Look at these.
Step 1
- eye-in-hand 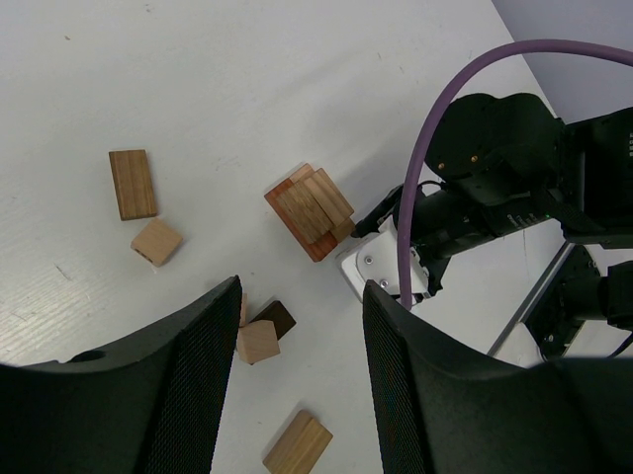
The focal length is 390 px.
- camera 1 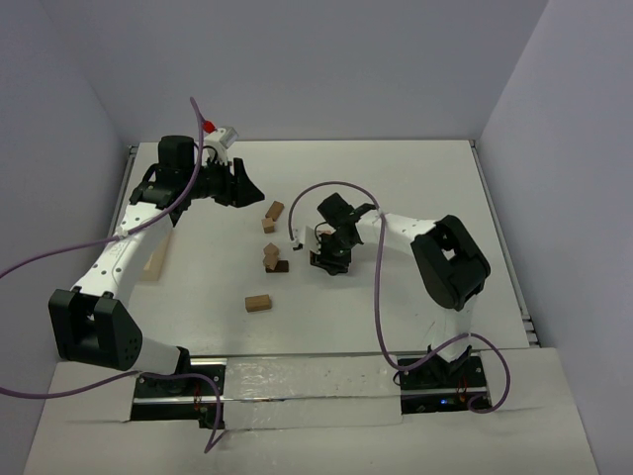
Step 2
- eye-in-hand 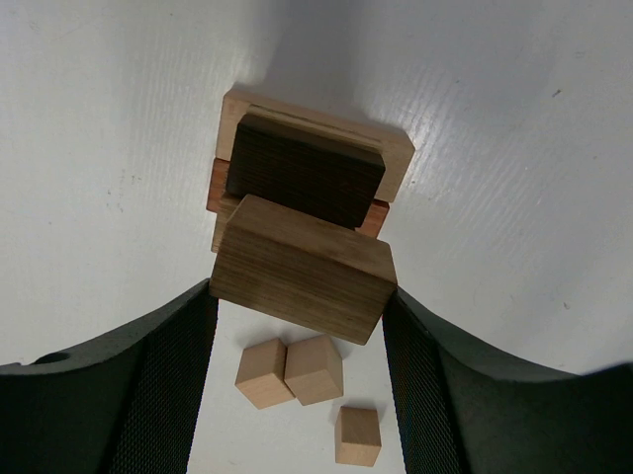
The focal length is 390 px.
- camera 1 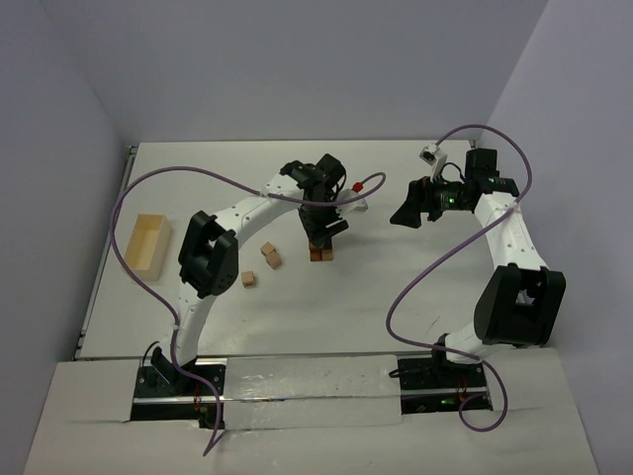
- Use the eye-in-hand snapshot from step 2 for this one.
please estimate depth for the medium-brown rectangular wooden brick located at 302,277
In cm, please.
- approx. 12.9 cm
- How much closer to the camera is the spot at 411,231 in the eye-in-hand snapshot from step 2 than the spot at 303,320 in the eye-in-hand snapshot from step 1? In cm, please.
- 18.6 cm
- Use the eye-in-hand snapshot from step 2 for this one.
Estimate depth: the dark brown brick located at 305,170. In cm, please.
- approx. 15.1 cm
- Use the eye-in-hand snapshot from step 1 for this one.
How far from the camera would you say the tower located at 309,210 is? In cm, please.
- approx. 38.9 cm
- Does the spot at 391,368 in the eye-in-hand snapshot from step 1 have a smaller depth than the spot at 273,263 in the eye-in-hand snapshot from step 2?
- yes
